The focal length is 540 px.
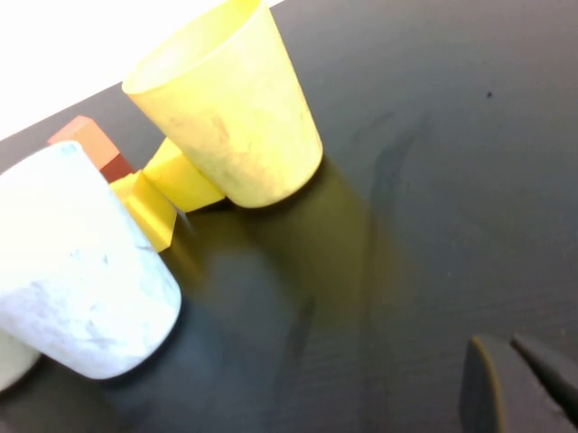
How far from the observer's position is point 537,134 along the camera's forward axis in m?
0.21

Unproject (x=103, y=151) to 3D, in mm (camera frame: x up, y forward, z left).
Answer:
(54, 409, 133)

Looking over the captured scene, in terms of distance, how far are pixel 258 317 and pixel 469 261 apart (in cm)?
8.1

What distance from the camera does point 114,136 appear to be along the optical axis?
0.48 meters

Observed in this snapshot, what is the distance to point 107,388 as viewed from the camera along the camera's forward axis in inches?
8.88

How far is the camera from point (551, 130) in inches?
8.25

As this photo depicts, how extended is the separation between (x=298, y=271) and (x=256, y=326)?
2.8 cm

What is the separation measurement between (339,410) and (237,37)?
5.68 inches

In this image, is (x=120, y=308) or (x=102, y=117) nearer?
(x=120, y=308)

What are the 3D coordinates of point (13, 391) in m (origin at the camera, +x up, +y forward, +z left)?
(-0.079, 0.258, 0.125)

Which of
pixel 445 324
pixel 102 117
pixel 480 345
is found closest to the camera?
pixel 480 345

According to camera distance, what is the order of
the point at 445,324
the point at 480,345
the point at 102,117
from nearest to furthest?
the point at 480,345 < the point at 445,324 < the point at 102,117

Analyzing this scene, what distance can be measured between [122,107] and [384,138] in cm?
34.4

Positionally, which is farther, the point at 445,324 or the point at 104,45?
the point at 104,45

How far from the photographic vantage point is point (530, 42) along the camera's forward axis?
0.26m

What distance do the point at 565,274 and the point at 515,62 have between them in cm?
13.1

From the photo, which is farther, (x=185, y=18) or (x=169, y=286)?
(x=185, y=18)

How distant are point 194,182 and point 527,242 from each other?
0.17 metres

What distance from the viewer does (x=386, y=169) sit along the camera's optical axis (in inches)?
9.54

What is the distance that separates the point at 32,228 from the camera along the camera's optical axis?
0.604 feet

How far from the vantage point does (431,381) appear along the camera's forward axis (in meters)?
0.16

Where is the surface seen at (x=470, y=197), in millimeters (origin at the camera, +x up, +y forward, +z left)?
(10, 204, -71)

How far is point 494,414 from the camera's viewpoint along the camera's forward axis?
8.3 centimetres
